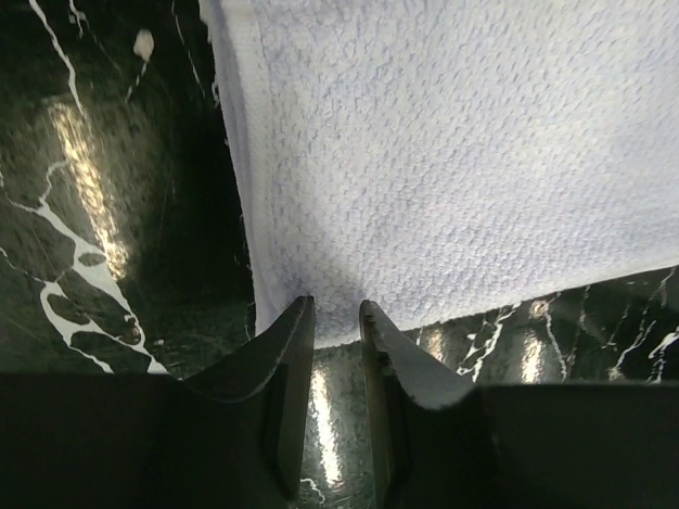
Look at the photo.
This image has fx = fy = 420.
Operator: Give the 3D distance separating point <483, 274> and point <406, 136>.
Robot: 66 millimeters
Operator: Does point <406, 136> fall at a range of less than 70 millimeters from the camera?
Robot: no
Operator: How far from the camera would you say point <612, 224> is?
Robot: 179 millimeters
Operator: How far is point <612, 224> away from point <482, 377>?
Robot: 94 millimeters
